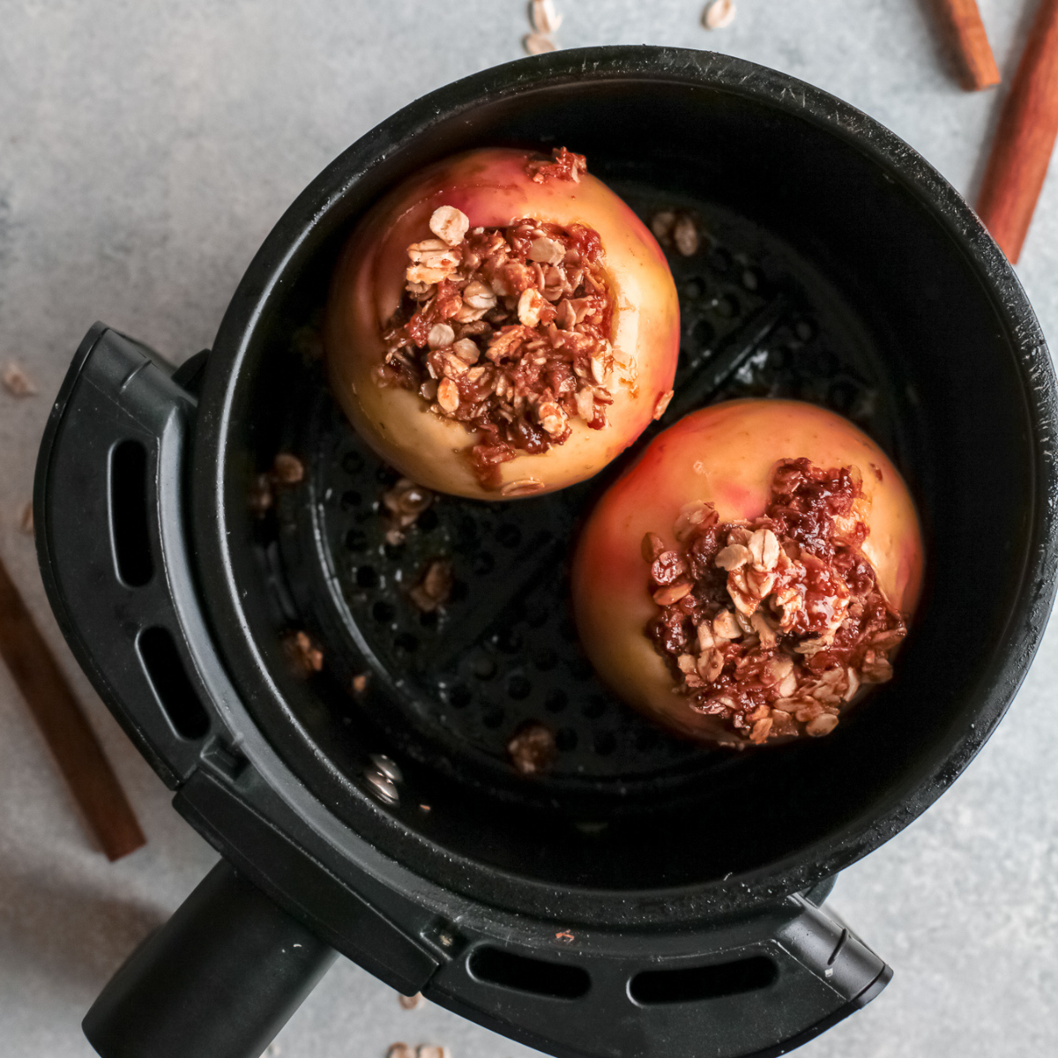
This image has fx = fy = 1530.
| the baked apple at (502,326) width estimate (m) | 0.080 |
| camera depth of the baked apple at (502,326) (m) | 0.338 |
